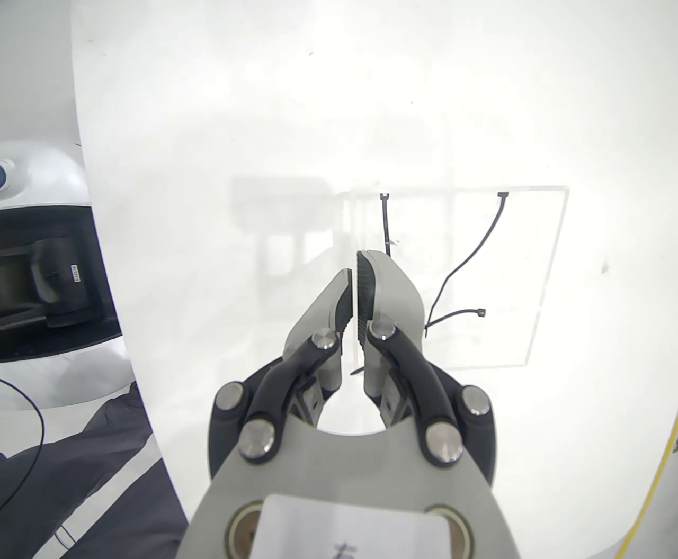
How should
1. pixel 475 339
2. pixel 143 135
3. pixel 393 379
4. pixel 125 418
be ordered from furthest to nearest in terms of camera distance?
pixel 125 418, pixel 475 339, pixel 143 135, pixel 393 379

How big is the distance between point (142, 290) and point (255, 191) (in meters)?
0.11

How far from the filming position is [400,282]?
90 millimetres

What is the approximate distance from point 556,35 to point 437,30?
9.9 cm

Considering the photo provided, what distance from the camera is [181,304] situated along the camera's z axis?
18.3 cm

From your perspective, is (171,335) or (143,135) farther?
(171,335)

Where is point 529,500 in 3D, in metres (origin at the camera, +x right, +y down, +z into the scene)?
(0.207, 0.263, 0.266)

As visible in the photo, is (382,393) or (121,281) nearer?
(382,393)

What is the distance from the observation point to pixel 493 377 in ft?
0.75

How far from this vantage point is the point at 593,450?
261 mm

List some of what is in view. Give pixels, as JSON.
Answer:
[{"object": "clear plastic plate", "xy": [531, 255]}, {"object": "black zip tie", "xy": [385, 217]}]

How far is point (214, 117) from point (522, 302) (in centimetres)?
28.0

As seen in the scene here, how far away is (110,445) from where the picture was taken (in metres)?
0.58

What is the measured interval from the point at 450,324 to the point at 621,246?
173 mm

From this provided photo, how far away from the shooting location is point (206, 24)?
153mm

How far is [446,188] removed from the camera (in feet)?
0.63

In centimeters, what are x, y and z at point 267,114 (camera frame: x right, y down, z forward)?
(-5.4, -10.6, 16.9)

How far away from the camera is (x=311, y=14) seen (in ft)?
0.53
